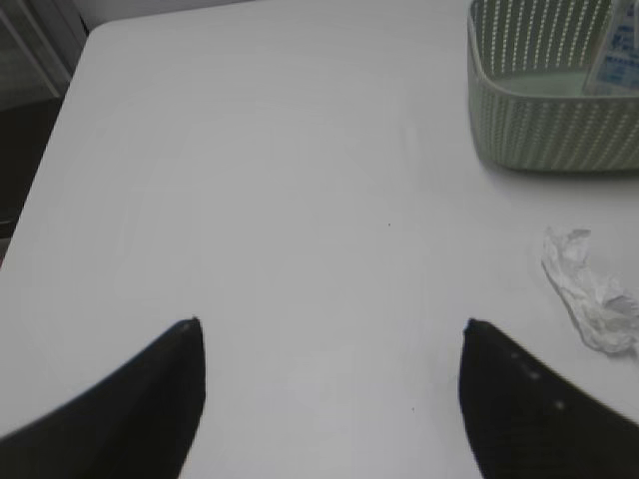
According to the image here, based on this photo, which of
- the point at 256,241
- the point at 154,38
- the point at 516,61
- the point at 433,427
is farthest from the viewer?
the point at 154,38

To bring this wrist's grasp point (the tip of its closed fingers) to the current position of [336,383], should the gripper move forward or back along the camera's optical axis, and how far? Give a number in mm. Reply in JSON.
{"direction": "forward", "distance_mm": 203}

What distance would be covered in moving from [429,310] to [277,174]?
0.19 metres

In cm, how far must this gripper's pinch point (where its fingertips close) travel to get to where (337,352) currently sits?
22.3

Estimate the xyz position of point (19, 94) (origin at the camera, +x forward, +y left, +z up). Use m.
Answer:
(1.624, 0.996, 0.431)

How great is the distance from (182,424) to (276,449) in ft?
0.72

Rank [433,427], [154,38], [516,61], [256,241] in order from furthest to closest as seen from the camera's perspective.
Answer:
[154,38]
[516,61]
[256,241]
[433,427]

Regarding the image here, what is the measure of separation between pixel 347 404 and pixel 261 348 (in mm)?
72

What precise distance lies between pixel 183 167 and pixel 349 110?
0.17m

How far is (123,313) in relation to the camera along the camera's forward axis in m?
0.37

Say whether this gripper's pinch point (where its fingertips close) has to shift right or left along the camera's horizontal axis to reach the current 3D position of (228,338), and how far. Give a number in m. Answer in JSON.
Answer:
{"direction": "left", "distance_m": 0.070}

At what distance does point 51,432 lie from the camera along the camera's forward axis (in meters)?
0.07

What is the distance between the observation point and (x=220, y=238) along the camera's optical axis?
1.333 feet

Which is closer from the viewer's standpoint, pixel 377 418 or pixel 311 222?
pixel 377 418

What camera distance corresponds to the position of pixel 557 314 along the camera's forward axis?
1.114ft

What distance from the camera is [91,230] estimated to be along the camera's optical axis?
1.382ft

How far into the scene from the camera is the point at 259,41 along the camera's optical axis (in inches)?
22.70

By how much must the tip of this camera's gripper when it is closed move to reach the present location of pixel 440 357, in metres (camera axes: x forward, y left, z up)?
(0.205, -0.076, -0.055)

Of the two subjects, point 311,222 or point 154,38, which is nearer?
point 311,222

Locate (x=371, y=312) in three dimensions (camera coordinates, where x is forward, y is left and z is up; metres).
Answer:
(0.353, -0.035, -0.063)

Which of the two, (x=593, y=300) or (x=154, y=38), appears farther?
(x=154, y=38)

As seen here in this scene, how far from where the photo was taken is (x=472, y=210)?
405 mm

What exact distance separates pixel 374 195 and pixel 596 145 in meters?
0.17

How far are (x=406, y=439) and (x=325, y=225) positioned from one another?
0.581 ft

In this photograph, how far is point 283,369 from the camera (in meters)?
0.33

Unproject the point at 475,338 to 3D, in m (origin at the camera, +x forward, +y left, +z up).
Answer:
(0.107, -0.033, -0.025)

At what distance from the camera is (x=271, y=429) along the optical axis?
309 millimetres
